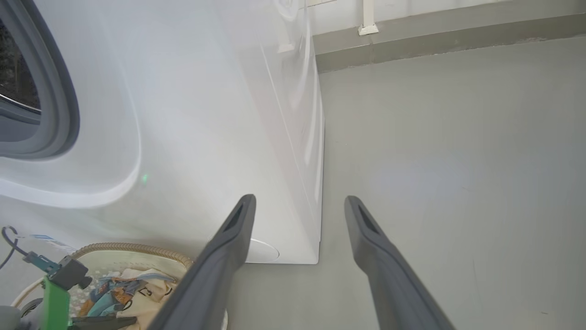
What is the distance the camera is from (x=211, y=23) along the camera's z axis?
11.2 centimetres

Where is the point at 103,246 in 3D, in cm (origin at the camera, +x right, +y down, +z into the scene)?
(-30.6, 13.1, 34.4)

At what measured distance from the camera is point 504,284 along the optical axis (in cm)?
27.9

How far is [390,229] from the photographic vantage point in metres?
0.37

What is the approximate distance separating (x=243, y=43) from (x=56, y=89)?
6.65 inches

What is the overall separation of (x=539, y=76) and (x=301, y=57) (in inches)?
25.48

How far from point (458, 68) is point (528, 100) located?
20.7 cm

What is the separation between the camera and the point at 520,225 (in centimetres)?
32.3

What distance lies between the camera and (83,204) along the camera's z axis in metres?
0.29

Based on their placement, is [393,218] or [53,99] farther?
[393,218]

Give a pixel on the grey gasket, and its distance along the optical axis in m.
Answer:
(59, 91), 0.172 m

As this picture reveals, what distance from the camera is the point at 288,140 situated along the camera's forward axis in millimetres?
215

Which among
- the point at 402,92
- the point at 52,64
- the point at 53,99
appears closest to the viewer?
the point at 52,64

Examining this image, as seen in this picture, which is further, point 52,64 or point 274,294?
point 274,294

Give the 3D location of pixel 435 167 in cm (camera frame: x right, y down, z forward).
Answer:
(27.8, 0.6, 43.4)

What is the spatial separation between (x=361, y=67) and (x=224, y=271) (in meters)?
0.83

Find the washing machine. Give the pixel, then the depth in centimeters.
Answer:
[206, 115], 15.5 centimeters

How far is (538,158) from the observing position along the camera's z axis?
1.266 ft

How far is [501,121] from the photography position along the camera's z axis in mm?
466
